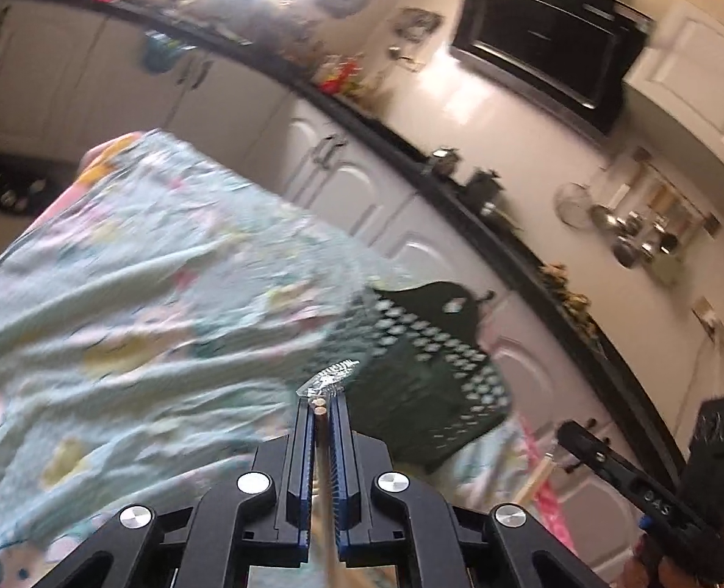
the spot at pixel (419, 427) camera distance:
315 millimeters
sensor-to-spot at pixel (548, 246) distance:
1300 millimeters
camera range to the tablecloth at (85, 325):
227 millimeters
